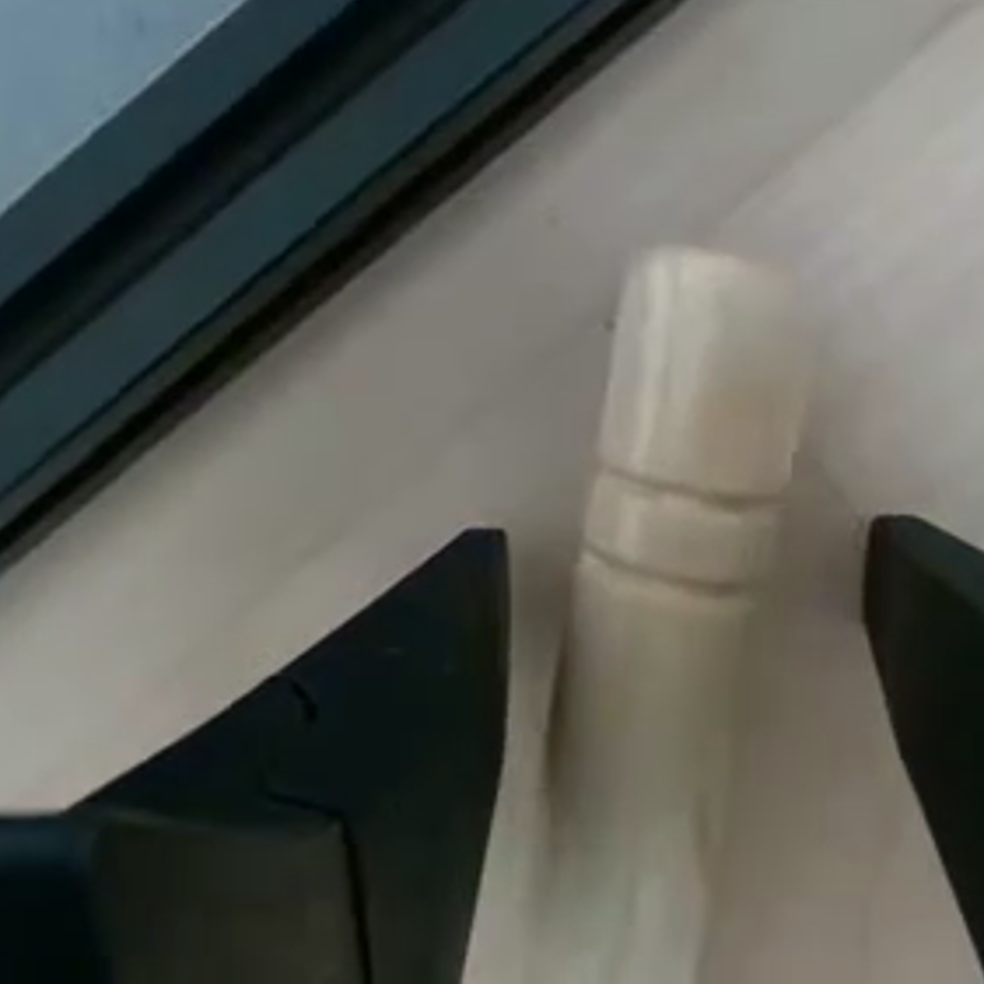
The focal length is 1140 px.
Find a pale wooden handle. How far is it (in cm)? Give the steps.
Location: (712, 337)
Opposite edges: (573, 608), (738, 635)
Size in pixels = √((738 - 573)² + (635 - 608)²) = 167 px
Real size ≈ 1.4 cm
Depth = focal length × real size / size in pixels = 1140 × 1.4 / 167 = 9.6 cm
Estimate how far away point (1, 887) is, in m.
0.036
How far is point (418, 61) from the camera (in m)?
0.101
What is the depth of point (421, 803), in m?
0.072
